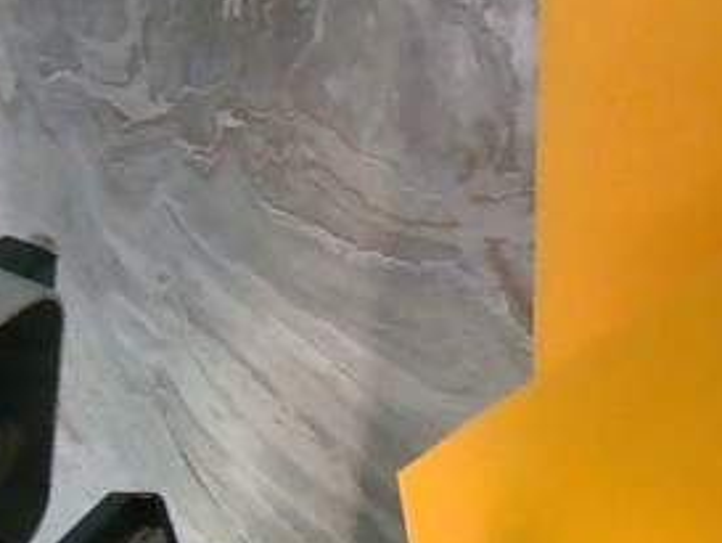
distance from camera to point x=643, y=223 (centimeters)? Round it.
Approx. 11 cm

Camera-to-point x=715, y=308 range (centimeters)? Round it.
Approx. 8 cm

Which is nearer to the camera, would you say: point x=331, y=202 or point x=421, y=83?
Point x=421, y=83

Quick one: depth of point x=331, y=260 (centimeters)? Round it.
Approx. 17 cm

